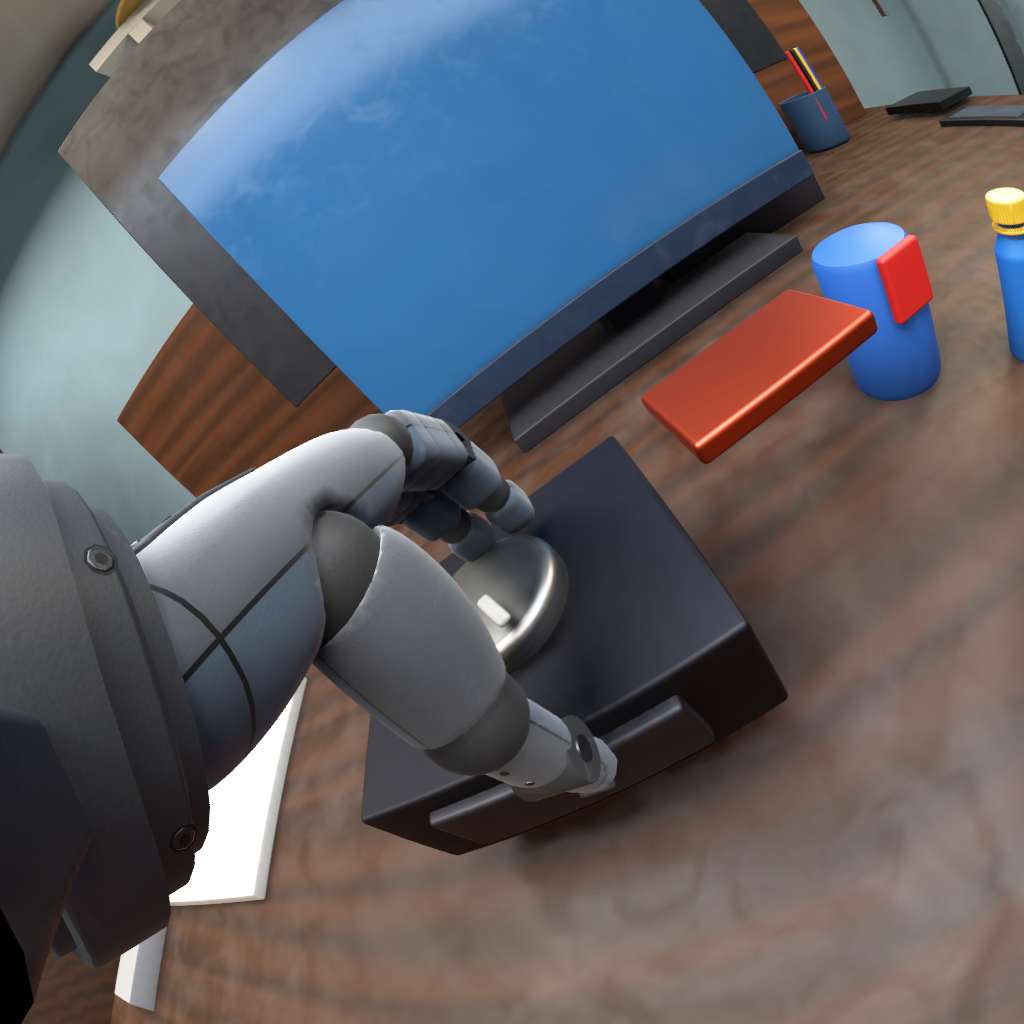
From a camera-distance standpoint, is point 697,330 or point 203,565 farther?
point 697,330

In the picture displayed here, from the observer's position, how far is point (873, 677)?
5.09 inches

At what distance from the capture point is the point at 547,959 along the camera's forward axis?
0.126 meters

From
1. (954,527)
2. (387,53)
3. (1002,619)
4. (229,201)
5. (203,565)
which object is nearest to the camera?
(203,565)

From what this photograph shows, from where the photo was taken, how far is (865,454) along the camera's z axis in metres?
0.189

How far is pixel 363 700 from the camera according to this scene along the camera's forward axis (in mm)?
73

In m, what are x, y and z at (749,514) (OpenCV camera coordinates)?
(0.118, 0.001, 0.220)

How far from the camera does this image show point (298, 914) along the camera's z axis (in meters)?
0.207

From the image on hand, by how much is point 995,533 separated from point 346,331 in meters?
0.460

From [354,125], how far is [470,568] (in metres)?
0.378

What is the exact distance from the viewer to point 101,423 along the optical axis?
1273 millimetres

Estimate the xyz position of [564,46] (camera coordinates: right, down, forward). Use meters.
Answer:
(0.045, -0.396, 0.275)

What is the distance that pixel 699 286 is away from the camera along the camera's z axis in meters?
0.402

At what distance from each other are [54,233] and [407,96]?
167.8 centimetres

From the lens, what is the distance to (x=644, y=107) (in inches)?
12.16

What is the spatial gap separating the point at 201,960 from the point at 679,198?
77.3 centimetres

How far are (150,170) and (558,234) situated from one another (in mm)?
392

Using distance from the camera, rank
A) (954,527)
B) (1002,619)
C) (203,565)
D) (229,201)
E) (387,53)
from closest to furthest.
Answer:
1. (203,565)
2. (1002,619)
3. (954,527)
4. (387,53)
5. (229,201)

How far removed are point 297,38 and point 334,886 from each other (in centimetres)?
63.1

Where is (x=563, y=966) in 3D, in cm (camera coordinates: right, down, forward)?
(1.9, 16.6, 12.1)

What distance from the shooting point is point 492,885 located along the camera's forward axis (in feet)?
0.543

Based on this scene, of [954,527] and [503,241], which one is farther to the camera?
[503,241]

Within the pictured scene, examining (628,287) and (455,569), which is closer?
(455,569)
